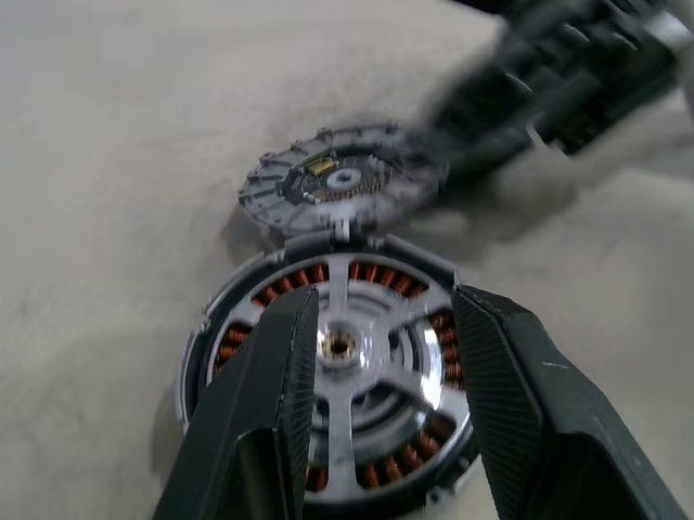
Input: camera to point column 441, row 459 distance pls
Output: 10.4 centimeters
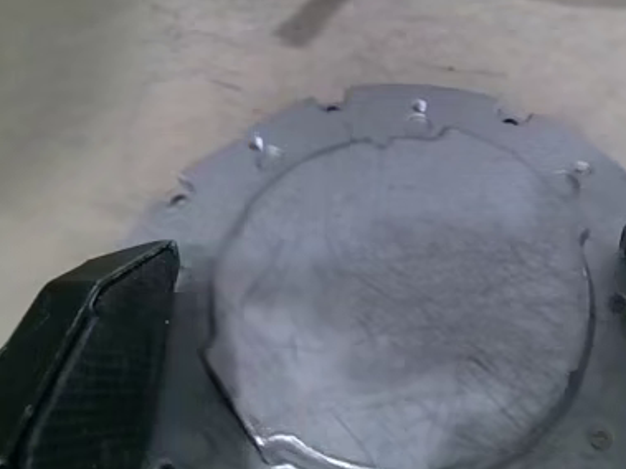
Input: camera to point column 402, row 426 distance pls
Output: 8.9 centimeters
